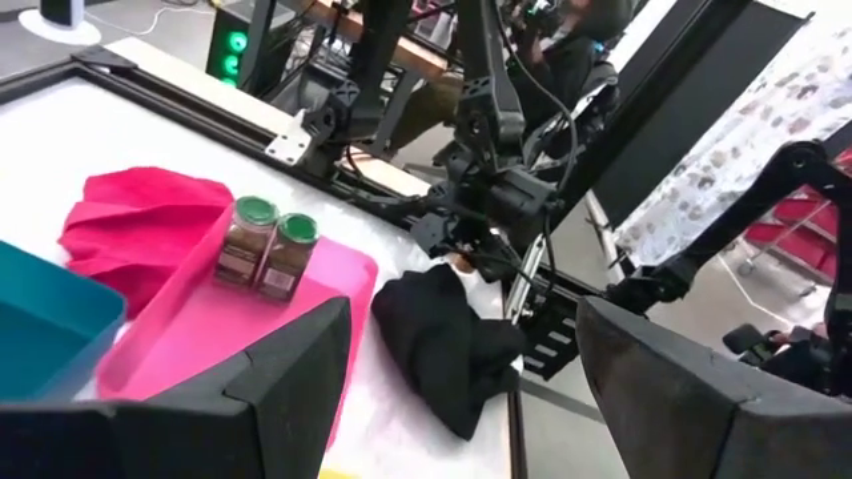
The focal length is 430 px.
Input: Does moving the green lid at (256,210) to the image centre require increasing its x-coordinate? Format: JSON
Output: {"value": "yes"}
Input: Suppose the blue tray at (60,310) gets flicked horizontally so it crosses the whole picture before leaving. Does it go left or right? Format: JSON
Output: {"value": "right"}
